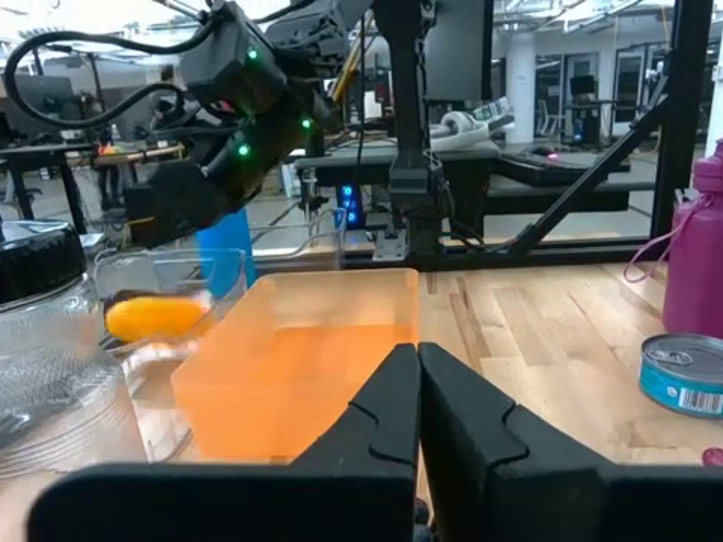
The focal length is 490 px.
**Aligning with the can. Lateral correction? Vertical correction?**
right by 24.8 centimetres, down by 14.7 centimetres

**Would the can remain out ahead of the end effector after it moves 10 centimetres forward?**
yes

